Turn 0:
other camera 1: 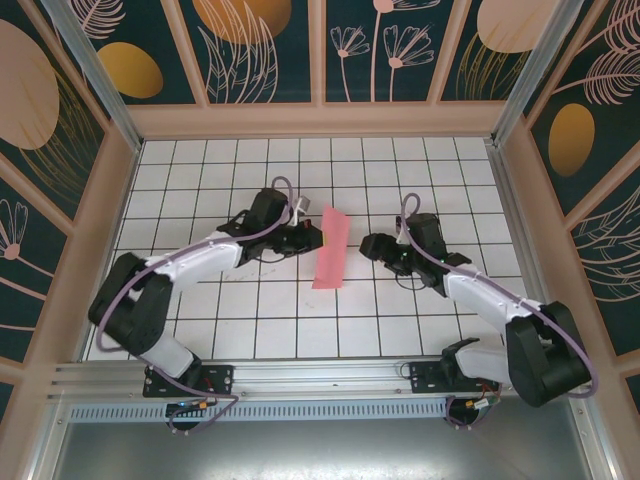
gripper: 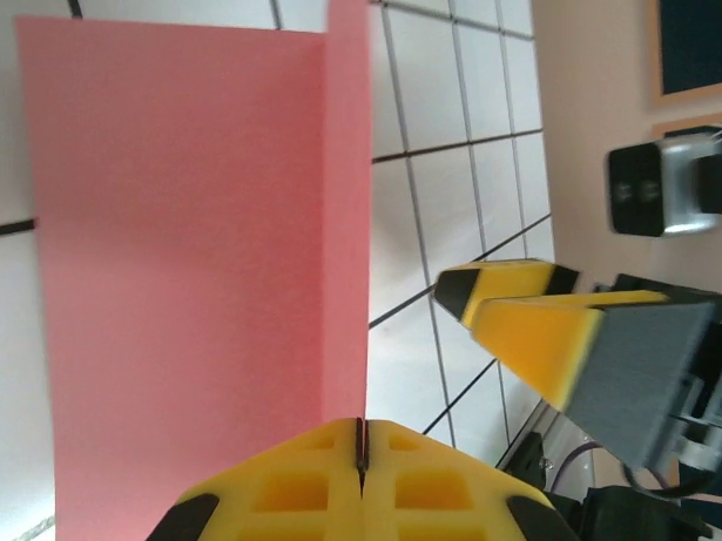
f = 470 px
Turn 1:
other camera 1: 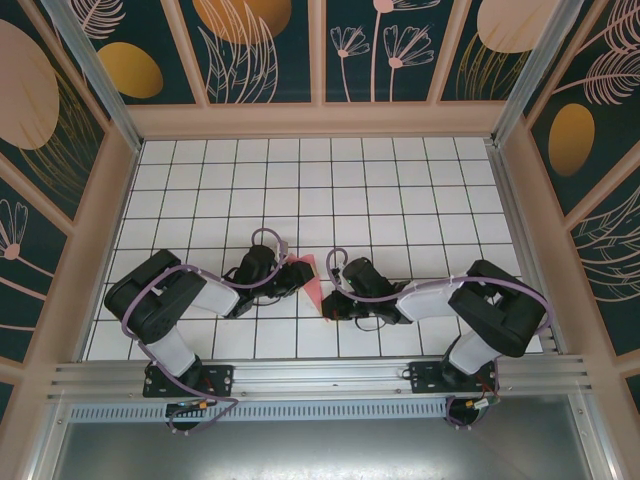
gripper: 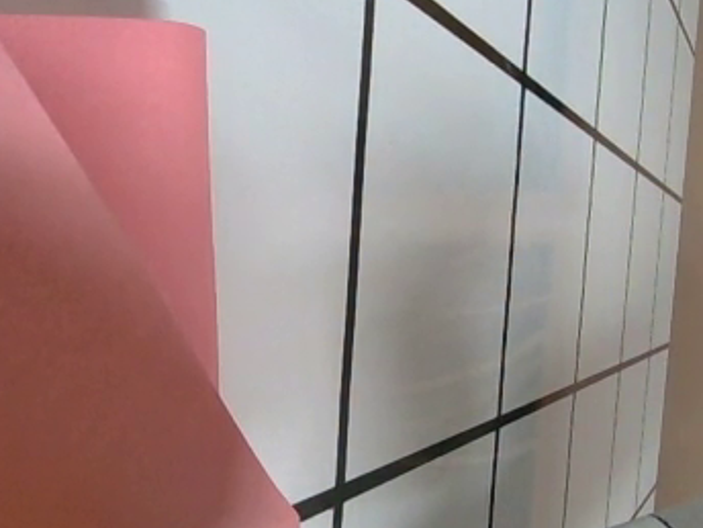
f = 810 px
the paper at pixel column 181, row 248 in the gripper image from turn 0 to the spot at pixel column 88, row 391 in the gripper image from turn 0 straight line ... 6.2 centimetres
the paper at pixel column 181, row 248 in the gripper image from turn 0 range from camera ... 18.2 centimetres
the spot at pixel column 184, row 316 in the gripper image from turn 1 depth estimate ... 10.0 centimetres
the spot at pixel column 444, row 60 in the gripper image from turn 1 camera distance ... 18.9 centimetres
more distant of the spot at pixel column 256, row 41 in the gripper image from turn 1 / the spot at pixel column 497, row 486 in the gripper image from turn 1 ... the spot at pixel column 497, row 486 in the gripper image from turn 1
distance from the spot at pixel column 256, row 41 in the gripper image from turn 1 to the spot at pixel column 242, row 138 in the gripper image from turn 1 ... 1.5 centimetres
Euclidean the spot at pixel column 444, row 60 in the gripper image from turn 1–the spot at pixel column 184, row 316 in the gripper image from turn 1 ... 11.1 centimetres
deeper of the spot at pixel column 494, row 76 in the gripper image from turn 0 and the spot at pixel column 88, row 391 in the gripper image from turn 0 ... the spot at pixel column 494, row 76 in the gripper image from turn 0
